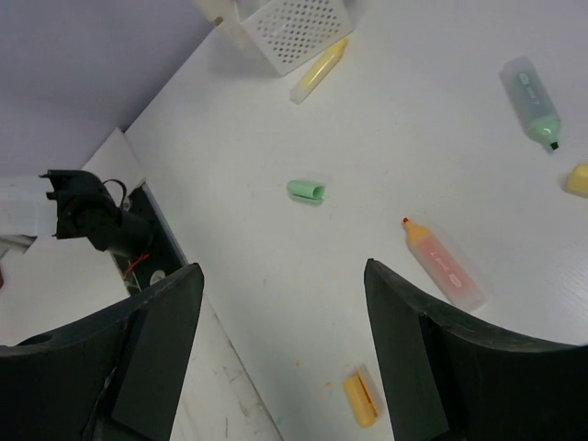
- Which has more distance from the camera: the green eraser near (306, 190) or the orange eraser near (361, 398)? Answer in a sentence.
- Checking the orange eraser near (361, 398) against the green eraser near (306, 190), the farther from the camera turns out to be the green eraser.
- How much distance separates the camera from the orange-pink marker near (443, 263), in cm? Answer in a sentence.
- Looking through the camera, the orange-pink marker near (443, 263) is about 32.0 cm away.
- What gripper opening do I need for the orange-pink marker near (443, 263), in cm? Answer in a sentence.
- The real width of the orange-pink marker near (443, 263) is roughly 2.8 cm.
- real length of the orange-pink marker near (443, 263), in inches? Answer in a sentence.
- The maximum extent of the orange-pink marker near (443, 263) is roughly 4.0 in.
